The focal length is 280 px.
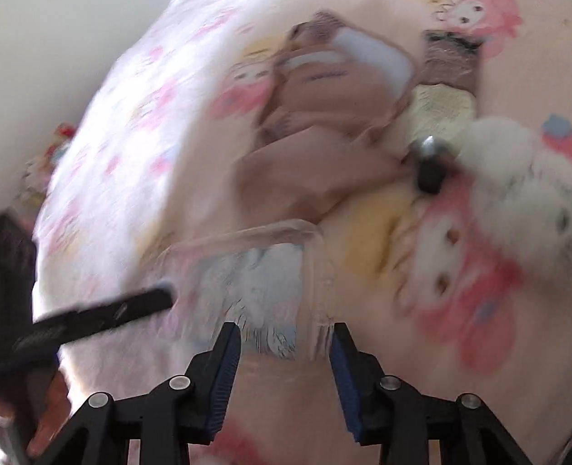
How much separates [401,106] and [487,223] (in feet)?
0.255

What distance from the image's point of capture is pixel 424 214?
4.47 inches

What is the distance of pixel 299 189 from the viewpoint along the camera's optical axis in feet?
0.477

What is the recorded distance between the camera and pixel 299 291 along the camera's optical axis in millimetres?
129

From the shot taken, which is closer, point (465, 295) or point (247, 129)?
point (465, 295)

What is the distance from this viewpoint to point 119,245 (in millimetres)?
234

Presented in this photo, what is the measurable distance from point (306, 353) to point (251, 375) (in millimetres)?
38

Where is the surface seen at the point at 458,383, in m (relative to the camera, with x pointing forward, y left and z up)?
(0.085, -0.070, -0.059)

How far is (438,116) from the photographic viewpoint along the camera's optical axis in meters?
0.120

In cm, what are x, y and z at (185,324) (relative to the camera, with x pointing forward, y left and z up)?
(16.4, 6.4, -5.8)

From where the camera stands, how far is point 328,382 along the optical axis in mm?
117

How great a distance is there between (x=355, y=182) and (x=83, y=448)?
14.9 cm

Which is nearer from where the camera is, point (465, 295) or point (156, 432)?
point (156, 432)

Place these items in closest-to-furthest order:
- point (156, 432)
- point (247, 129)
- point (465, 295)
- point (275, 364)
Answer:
1. point (156, 432)
2. point (465, 295)
3. point (275, 364)
4. point (247, 129)

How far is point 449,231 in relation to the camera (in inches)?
4.13

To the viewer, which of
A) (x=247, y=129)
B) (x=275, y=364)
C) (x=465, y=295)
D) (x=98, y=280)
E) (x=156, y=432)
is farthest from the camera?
(x=98, y=280)

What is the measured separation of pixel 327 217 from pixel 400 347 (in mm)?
71

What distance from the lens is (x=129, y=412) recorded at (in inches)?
2.30

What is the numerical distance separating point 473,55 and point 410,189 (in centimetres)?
10.6

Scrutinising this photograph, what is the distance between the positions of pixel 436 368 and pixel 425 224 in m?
0.061

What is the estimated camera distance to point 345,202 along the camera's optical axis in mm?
136

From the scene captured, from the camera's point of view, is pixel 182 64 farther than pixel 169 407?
Yes

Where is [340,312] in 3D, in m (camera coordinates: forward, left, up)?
(0.121, -0.024, -0.036)
